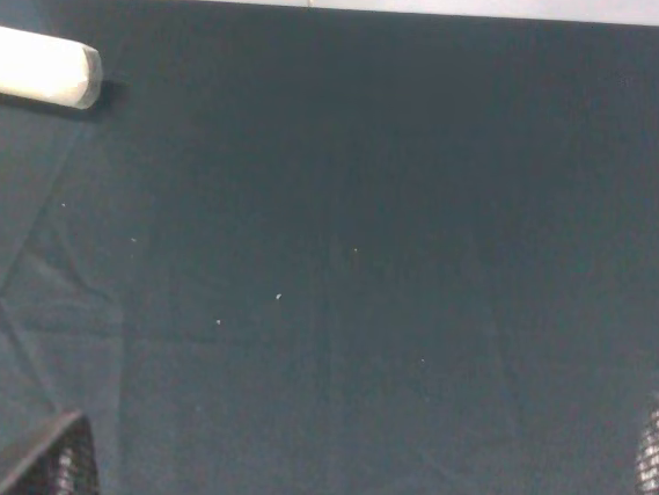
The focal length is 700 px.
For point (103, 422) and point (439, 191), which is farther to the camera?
point (439, 191)

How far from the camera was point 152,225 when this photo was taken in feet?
1.582

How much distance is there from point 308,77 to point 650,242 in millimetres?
291

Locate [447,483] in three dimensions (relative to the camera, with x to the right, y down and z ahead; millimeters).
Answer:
(62, 124, 370)

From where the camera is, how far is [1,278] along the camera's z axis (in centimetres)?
45.5

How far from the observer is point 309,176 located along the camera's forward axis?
51.1 cm

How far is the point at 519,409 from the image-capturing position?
39.6 cm

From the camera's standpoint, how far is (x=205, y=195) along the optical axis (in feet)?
1.640

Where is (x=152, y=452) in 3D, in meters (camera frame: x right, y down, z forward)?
(-0.095, 0.110, 0.381)

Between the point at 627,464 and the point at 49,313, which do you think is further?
the point at 49,313

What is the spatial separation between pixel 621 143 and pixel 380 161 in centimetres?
18.3

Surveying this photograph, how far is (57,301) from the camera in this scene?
0.443m

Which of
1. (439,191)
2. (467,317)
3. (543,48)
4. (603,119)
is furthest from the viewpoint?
(543,48)

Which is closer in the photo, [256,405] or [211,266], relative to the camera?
[256,405]

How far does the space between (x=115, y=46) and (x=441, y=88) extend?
0.278 m

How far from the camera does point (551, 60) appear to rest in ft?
1.961

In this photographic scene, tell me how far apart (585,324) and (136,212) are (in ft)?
0.995

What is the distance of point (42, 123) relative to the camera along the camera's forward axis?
0.547m

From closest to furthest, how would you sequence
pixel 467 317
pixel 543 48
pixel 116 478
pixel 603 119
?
pixel 116 478 < pixel 467 317 < pixel 603 119 < pixel 543 48

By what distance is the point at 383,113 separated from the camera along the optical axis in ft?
1.822

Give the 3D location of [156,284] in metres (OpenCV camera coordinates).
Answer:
(-0.110, 0.024, 0.451)

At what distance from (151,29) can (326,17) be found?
154 mm

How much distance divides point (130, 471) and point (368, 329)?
15.5 centimetres
